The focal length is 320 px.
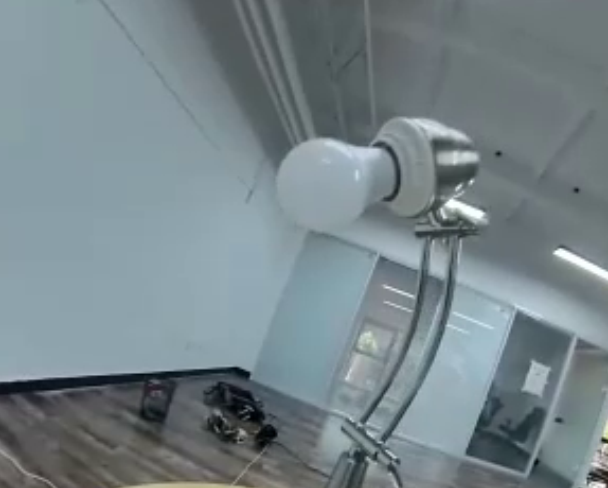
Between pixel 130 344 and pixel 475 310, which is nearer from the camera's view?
pixel 130 344

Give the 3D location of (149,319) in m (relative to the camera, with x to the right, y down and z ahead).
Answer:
(-1.381, 0.587, 2.817)

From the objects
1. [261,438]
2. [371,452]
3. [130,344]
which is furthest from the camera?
[130,344]

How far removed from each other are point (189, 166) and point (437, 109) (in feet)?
8.872

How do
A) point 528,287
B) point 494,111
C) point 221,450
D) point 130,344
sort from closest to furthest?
point 221,450
point 130,344
point 494,111
point 528,287

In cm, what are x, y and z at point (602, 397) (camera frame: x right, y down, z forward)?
(451.9, 210.2, 309.7)

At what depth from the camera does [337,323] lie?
451.6cm

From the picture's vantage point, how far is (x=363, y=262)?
15.555 ft

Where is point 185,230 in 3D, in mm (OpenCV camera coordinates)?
(-1068, -150, 3059)

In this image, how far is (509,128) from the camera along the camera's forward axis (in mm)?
3210

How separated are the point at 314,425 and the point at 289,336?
155.0cm

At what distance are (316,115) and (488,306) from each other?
3553 millimetres

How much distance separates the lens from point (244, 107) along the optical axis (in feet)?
10.879

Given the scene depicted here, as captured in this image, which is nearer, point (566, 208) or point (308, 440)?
point (308, 440)

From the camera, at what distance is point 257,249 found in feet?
14.044

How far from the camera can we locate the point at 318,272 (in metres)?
4.831

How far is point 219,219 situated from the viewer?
136.10 inches

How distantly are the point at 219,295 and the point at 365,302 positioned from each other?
2.016m

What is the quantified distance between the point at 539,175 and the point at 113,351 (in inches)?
188.47

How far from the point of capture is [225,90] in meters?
3.010

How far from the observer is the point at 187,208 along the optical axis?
3.017m

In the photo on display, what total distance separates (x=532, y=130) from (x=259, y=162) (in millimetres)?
3009

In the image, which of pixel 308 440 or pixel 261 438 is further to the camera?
pixel 308 440
